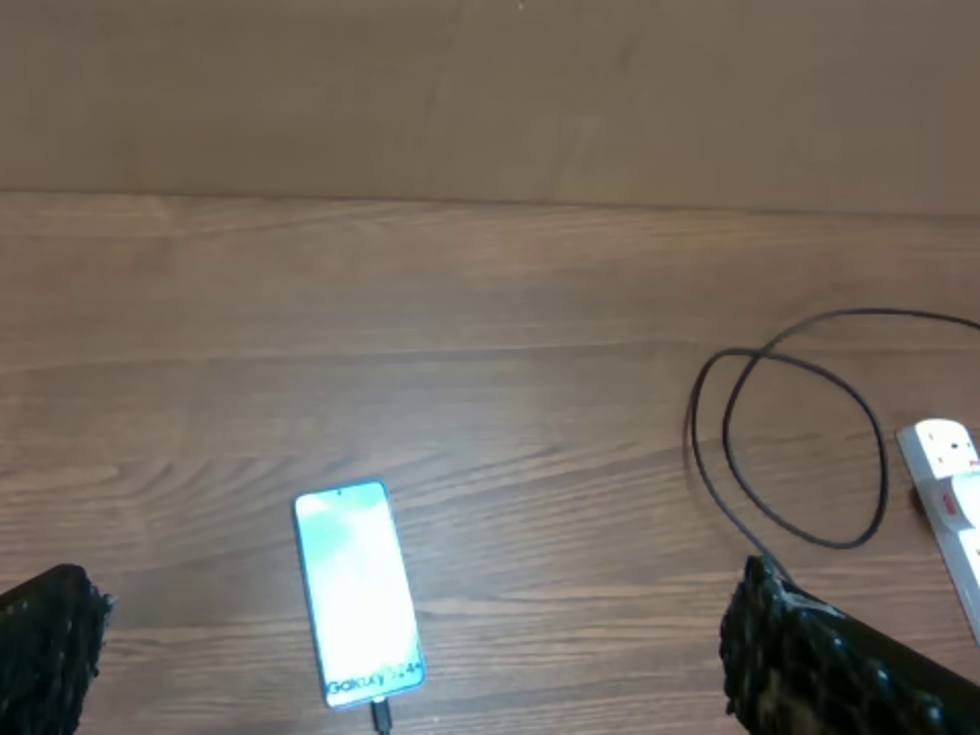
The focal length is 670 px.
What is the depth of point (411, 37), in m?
0.491
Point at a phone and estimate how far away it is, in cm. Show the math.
Position in the image: (354, 574)
Opposite edges: (336, 488), (377, 696)
Size in pixels = sqrt((377 - 336)^2 + (696 - 488)^2) = 212 px
Physical size: about 15.7 cm
Depth = focal length * physical size / size in pixels = 670 * 15.7 / 212 = 49.6 cm
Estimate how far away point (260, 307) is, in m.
0.592
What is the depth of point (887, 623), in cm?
58.4
